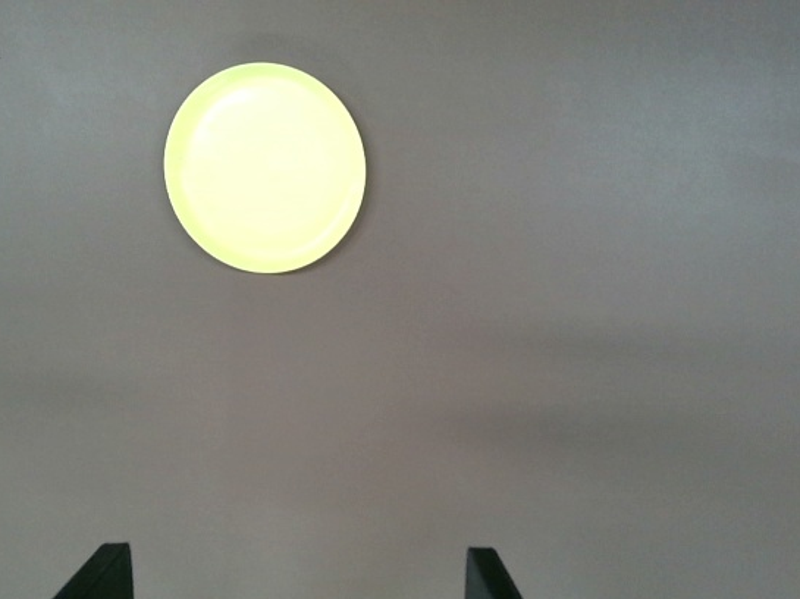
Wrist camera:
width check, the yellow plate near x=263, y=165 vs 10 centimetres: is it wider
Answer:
Yes.
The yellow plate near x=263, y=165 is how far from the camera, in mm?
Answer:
532 millimetres.
